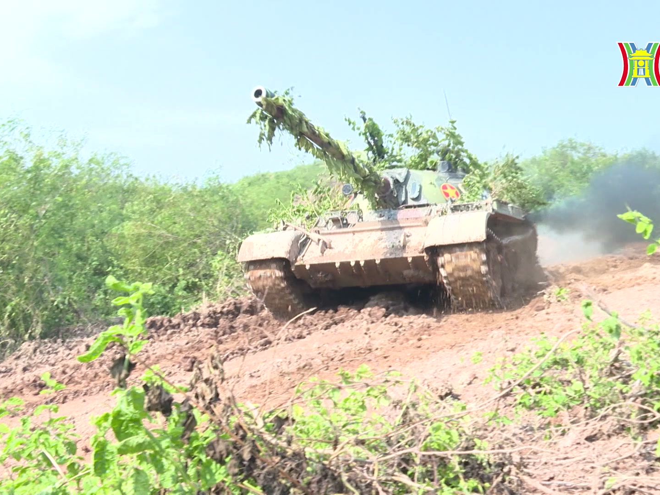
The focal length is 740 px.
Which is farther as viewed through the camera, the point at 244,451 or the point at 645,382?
the point at 645,382

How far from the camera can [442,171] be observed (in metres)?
11.0

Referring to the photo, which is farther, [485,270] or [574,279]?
[574,279]

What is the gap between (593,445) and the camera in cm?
349

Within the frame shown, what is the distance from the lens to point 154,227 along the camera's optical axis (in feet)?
43.2

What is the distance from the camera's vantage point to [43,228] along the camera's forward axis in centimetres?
1082

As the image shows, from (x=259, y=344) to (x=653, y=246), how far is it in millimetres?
5131

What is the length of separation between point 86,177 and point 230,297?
433cm

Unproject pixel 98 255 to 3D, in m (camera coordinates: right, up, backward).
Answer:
(-4.07, -0.15, -12.97)

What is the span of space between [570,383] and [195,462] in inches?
94.8

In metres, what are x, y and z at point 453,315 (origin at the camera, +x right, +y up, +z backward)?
(1.37, -0.75, -8.29)

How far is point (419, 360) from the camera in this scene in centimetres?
609

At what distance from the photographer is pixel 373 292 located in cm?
986

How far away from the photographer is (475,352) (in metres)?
5.01

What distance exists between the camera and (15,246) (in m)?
10.2

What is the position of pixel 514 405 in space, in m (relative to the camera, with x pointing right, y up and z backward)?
(1.00, -0.86, -4.04)

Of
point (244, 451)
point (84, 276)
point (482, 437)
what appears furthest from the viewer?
point (84, 276)

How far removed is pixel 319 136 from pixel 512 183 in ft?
14.9

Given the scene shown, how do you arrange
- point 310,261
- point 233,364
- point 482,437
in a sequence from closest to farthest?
point 482,437 → point 233,364 → point 310,261

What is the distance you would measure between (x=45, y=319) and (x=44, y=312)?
0.37 ft

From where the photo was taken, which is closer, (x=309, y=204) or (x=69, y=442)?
(x=69, y=442)

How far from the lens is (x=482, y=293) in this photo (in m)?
7.96

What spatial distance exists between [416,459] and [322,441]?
0.37m
